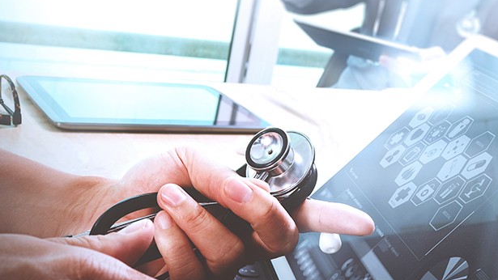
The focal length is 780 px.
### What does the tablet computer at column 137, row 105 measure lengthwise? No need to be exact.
22 cm

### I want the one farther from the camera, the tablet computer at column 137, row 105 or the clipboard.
the clipboard

